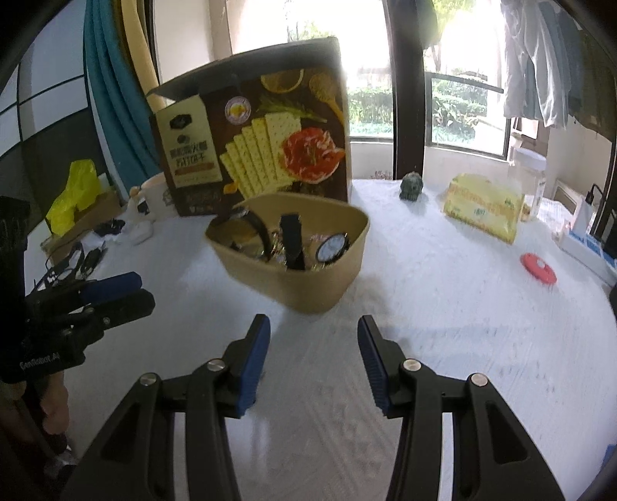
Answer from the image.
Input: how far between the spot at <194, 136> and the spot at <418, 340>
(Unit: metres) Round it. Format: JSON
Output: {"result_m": 0.39}
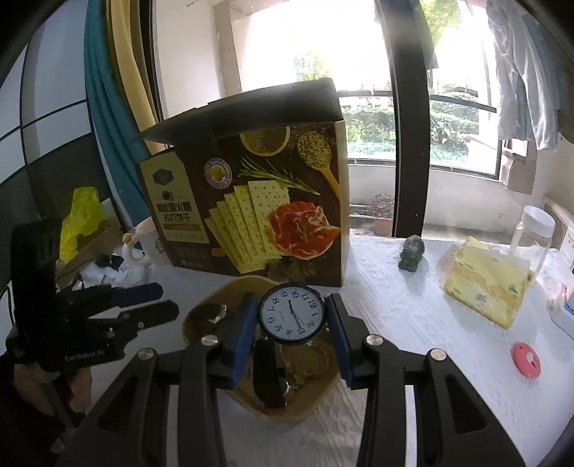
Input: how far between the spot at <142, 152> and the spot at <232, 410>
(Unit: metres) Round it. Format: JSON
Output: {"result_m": 0.57}
